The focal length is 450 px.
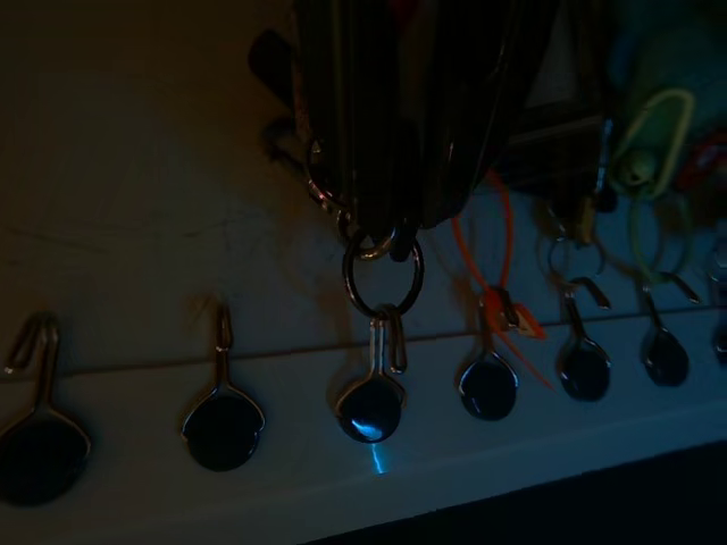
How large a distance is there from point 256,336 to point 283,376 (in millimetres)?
14

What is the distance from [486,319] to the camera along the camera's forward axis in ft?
0.508

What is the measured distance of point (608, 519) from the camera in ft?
0.522

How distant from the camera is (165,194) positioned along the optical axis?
128 mm

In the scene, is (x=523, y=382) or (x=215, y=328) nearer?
(x=215, y=328)

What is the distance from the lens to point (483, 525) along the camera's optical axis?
14.4 cm

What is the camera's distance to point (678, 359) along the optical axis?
0.179 m

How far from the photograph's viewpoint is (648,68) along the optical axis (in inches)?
5.98

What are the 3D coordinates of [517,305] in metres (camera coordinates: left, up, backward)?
(-0.049, -0.008, -0.142)

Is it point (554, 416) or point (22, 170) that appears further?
point (554, 416)

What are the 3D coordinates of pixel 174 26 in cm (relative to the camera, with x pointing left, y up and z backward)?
(5.6, 7.5, -13.3)

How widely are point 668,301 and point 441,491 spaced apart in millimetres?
126

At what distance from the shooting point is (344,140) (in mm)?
76

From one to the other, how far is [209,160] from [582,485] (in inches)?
6.54

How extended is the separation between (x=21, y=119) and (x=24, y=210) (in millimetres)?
25

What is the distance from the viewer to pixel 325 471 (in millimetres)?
131

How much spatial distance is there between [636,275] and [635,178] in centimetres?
4.2

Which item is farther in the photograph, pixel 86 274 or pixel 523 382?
pixel 523 382

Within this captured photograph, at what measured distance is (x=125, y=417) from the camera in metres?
0.116

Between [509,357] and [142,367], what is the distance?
0.380 ft

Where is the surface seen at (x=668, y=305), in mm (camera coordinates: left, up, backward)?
(-127, -11, -185)
